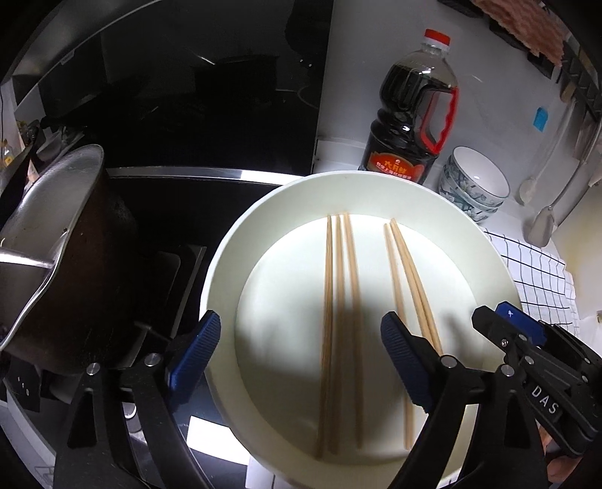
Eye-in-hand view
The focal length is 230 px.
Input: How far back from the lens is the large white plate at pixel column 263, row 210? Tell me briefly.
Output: Roughly 7.6 in from the viewpoint.
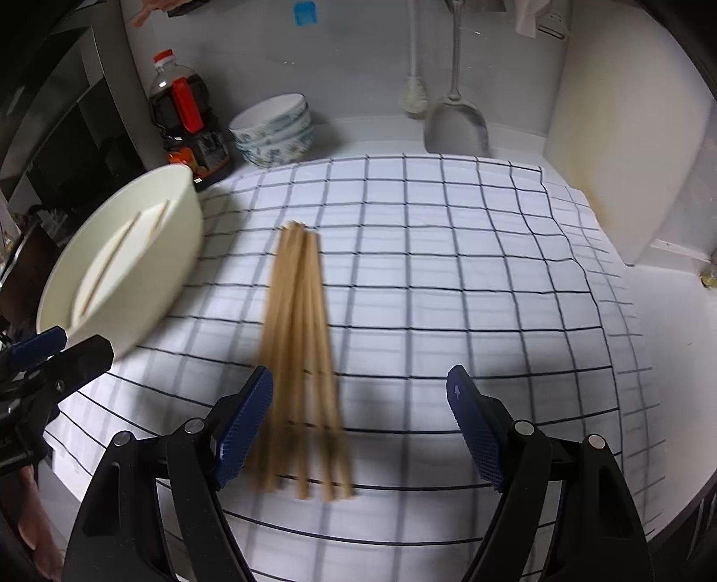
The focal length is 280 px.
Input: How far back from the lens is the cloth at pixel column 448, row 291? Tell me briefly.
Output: Roughly 8.7 in from the viewpoint.
